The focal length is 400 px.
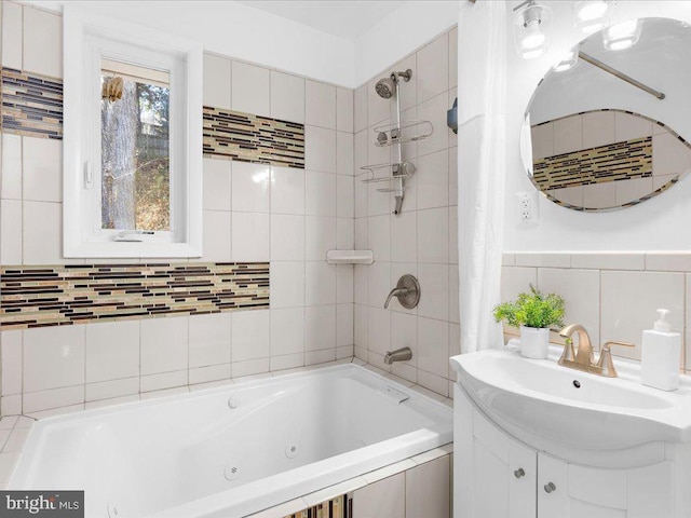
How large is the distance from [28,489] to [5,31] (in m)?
1.75

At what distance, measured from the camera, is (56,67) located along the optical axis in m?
1.71

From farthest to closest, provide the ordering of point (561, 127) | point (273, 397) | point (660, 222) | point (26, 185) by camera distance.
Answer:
point (273, 397) → point (26, 185) → point (561, 127) → point (660, 222)

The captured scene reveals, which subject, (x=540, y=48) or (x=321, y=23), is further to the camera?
(x=321, y=23)

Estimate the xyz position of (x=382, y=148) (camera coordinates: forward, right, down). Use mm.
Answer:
(2254, 212, -631)

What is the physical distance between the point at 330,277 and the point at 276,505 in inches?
56.3

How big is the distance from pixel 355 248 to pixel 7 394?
71.4 inches

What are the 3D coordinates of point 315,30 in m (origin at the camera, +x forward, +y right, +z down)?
(2.36, -0.18, -1.36)

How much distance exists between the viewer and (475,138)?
1.49m

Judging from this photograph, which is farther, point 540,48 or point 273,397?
point 273,397

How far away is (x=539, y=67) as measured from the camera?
1438mm

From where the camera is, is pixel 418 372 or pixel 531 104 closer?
pixel 531 104

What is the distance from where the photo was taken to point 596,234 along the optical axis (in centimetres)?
127

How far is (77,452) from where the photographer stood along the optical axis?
153 cm

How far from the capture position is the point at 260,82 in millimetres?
2180

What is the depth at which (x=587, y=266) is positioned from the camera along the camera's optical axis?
1276mm

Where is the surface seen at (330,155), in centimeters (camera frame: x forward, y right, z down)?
(241, -9, -63)

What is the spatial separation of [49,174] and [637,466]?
2234mm

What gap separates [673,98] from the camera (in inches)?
43.3

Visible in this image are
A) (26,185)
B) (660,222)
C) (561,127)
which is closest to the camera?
(660,222)

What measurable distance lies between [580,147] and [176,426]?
1995 millimetres

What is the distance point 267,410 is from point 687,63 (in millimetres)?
2078

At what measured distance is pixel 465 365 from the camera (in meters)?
1.22
